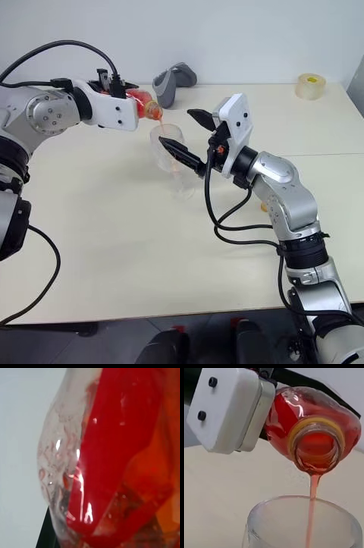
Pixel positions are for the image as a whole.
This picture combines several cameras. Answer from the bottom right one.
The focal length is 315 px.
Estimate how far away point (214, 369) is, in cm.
17.0
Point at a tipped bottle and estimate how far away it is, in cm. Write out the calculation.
Position in the image: (311, 428)
Edge pixels: (272, 404), (346, 455)
Span in pixels = √((346 − 272)² + (455 − 404)²) = 90 px
True span ≈ 5.1 cm
Depth = focal length × true span ÷ span in pixels = 315 × 5.1 ÷ 90 = 17.9 cm
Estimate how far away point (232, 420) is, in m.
0.165
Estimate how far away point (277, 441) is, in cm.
18.4
